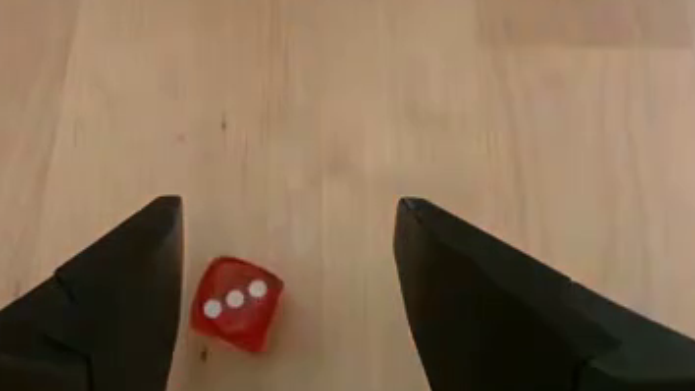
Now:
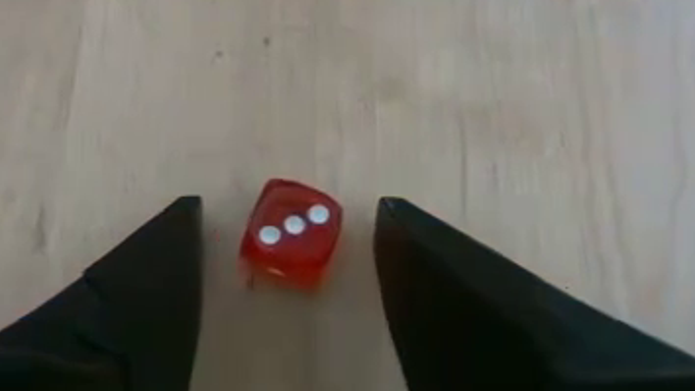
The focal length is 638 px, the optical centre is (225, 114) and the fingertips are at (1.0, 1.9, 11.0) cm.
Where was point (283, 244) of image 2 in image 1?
[226, 317]
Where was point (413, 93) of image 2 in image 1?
[357, 168]
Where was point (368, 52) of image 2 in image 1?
[316, 132]
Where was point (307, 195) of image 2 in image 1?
[248, 271]
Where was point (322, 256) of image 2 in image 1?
[263, 327]
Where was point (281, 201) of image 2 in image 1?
[225, 277]
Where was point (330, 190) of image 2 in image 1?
[273, 264]
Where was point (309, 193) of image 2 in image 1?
[250, 269]
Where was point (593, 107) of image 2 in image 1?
[527, 175]
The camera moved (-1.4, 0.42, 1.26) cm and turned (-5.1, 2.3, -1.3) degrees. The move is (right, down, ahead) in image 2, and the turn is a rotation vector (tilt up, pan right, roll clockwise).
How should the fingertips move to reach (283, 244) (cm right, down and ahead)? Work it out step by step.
Match in image 1: (226, 317)
Lens distortion: small
Corrected for the turn = (226, 317) rotated by (5.1, -2.3, 1.3) degrees = (197, 256)
Parallax in x = 197 − 283 = -86 px
Pixels from centre = 197 − 225 = -28 px
Depth = (focal length × move right − pixels from centre × move ahead) / parallax = (638 × (-1.4) − (-28) × 1.26) / (-86) = (-893.2 − (-35.28)) / (-86) = -857.92 / (-86) = 10.0 cm
Right of the camera = (x − centre x) × depth / focal length = (283 − 225) × 10.0 / 638 = 0.9 cm
Down from the camera = (y − centre y) × depth / focal length = (244 − 114) × 10.0 / 638 = 2.0 cm
From the fingertips = (right, down, depth) − fingertips = (0.9, 2.0, 10.0) − (1.0, 1.9, 11.0) = (-0.1, 0.1, -1.0) cm
Between the fingers? yes
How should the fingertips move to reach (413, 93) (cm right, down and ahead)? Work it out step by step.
Match in image 1: (357, 168)
Lens distortion: small
Corrected for the turn = (357, 168) rotated by (5.1, -2.3, 1.3) degrees = (329, 114)
Parallax in x = 329 − 413 = -84 px
Pixels from centre = 329 − 225 = 104 px
Depth = (focal length × move right − pixels from centre × move ahead) / parallax = (638 × (-1.4) − 104 × 1.26) / (-84) = (-893.2 − 131.04) / (-84) = -1024.24 / (-84) = 12.2 cm
Right of the camera = (x − centre x) × depth / focal length = (413 − 225) × 12.2 / 638 = 3.6 cm
Down from the camera = (y − centre y) × depth / focal length = (93 − 114) × 12.2 / 638 = -0.4 cm
From the fingertips = (right, down, depth) − fingertips = (3.6, -0.4, 12.2) − (1.0, 1.9, 11.0) = (2.6, -2.3, 1.2) cm
Between the fingers? no
